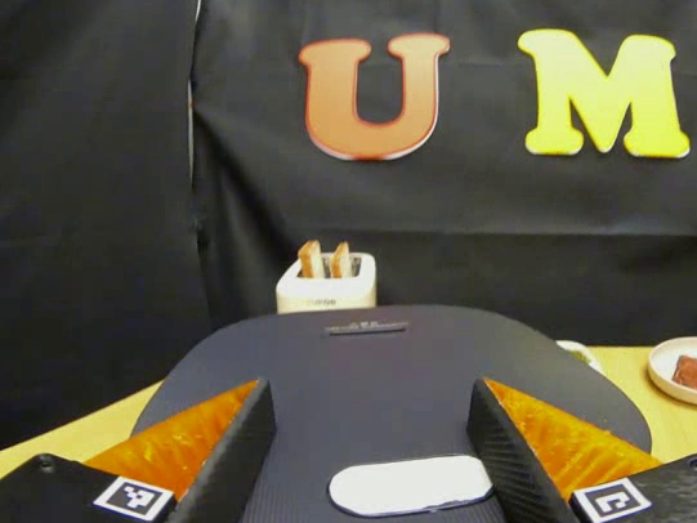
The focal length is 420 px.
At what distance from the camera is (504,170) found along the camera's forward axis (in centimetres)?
71.3

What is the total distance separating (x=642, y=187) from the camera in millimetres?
624

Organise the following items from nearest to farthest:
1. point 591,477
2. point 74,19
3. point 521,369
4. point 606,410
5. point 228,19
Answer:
point 591,477
point 606,410
point 521,369
point 74,19
point 228,19

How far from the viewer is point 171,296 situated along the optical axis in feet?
2.83

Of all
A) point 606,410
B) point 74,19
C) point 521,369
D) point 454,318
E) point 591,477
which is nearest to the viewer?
point 591,477

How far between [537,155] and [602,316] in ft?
1.26

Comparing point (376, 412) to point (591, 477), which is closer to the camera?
point (591, 477)

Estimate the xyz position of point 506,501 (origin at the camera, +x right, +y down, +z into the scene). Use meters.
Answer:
(0.043, 0.082, 0.094)

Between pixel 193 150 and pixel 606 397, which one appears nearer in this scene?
pixel 606 397

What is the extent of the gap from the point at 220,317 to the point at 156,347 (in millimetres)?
179

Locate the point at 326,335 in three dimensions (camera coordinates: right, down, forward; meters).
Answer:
(-0.013, 0.048, 0.230)

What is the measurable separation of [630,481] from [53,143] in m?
0.89

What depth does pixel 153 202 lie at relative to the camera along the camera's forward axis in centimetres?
80.7

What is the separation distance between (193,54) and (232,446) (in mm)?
1004

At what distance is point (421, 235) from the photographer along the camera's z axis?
2.543ft

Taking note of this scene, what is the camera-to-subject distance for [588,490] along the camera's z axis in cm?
6.7

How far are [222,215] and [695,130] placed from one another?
1045mm

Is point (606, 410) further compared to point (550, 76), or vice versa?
point (550, 76)

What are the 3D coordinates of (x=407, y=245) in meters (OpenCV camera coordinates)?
(0.114, -0.035, 0.785)

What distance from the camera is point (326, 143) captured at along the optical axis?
0.80 m

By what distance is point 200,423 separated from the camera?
118 mm

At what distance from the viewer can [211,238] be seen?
904 mm

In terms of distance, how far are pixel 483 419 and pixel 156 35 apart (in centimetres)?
99.8
